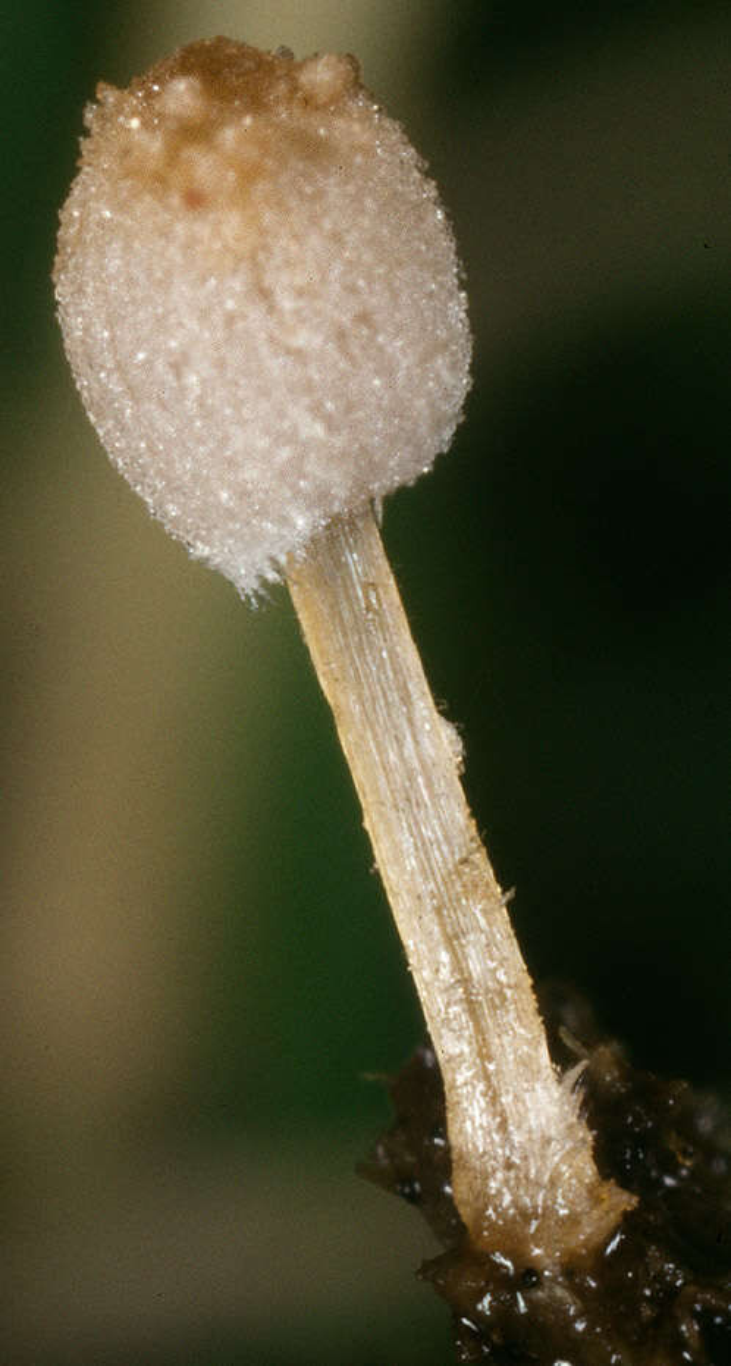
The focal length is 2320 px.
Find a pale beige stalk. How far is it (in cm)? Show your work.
Pixel: (452, 917)
Endpoints: (329, 529), (558, 1258)
Apparent size = √((558 − 329)² + (1258 − 529)²) = 764 px
Physical size ≈ 1.0 cm
Depth = focal length × physical size ÷ apparent size = 2320 × 1.0 ÷ 764 = 3.0 cm
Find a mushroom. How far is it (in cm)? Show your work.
Pixel: (284, 470)
Endpoints: (187, 47), (557, 1263)
Apparent size = √((557 − 187)² + (1263 − 47)²) = 1271 px
Physical size ≈ 1.5 cm
Depth = focal length × physical size ÷ apparent size = 2320 × 1.5 ÷ 1271 = 2.7 cm
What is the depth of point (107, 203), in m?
0.03
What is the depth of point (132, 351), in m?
0.03
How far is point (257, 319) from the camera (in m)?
0.03
